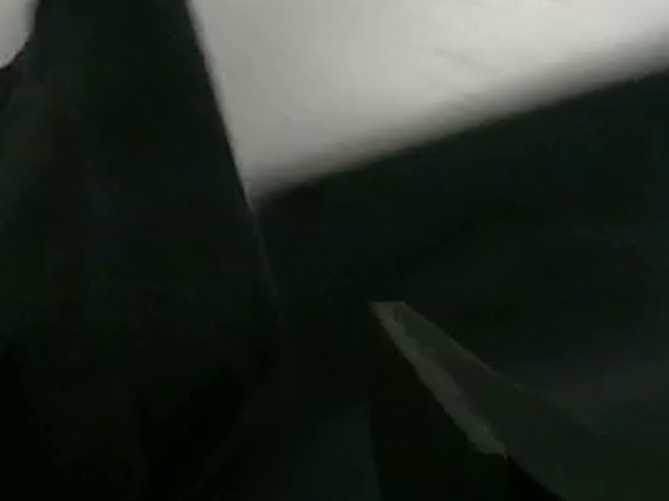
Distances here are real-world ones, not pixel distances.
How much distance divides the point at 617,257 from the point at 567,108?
0.117 feet

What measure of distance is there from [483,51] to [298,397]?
0.090m

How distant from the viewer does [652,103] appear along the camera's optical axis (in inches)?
9.04

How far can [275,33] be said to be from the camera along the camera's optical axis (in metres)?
0.225

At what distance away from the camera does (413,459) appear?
0.398 feet

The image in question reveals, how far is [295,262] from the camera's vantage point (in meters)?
0.227

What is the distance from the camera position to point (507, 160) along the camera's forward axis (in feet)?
0.753

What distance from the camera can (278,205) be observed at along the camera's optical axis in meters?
0.229

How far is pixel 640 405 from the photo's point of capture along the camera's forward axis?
221 mm

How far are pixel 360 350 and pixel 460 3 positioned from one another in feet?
0.270

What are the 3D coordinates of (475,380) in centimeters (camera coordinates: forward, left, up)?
(11.1, -1.5, -1.4)

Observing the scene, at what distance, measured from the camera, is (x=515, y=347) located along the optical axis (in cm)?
22.6

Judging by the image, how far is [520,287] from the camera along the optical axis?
0.228 meters

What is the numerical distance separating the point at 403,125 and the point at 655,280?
2.61 inches

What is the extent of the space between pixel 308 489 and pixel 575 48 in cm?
11.6

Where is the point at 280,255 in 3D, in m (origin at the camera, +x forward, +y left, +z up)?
(0.228, 0.013, -0.001)

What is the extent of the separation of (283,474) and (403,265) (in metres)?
0.055

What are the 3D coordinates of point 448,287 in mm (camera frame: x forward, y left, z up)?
(228, -25, -8)
